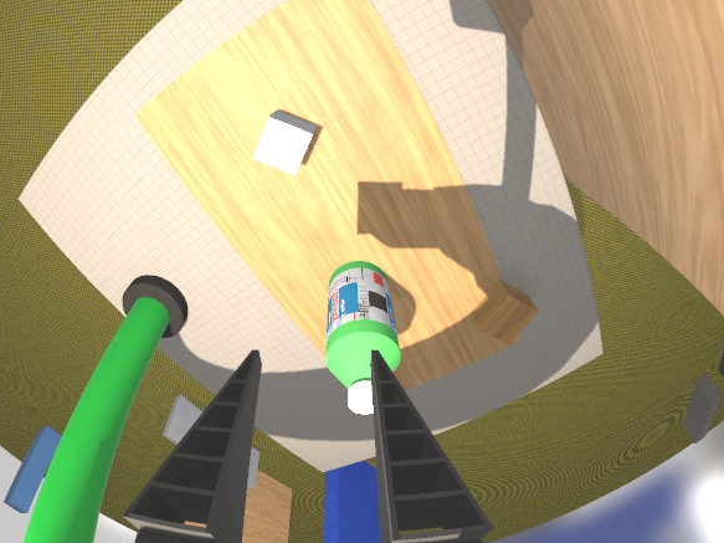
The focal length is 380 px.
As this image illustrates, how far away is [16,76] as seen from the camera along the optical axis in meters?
0.836

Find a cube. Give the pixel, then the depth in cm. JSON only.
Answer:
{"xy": [283, 142], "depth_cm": 30.9}

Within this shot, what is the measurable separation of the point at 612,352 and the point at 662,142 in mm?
1707

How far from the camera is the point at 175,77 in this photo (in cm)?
30.5

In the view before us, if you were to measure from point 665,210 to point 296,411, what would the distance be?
0.738 metres

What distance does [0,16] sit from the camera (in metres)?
0.689

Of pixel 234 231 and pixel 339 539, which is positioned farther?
pixel 339 539

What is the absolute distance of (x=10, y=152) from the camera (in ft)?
3.230

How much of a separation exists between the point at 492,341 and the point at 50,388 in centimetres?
255.8

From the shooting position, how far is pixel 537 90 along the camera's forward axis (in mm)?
805

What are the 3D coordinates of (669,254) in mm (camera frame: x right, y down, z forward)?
(605, -33, 571)

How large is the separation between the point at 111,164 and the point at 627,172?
848 mm

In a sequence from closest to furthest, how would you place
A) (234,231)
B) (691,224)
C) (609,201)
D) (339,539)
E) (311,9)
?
1. (311,9)
2. (234,231)
3. (691,224)
4. (609,201)
5. (339,539)

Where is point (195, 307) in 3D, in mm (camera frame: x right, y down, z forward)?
(-214, 47, 454)

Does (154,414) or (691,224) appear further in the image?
(154,414)

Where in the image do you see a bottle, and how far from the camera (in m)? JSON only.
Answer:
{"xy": [359, 329], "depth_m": 0.328}

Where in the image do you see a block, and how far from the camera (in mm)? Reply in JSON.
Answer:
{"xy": [504, 312], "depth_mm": 435}

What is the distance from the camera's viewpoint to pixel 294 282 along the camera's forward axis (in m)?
0.438

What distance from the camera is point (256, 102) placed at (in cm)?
32.5

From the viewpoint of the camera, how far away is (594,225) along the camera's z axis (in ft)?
4.307
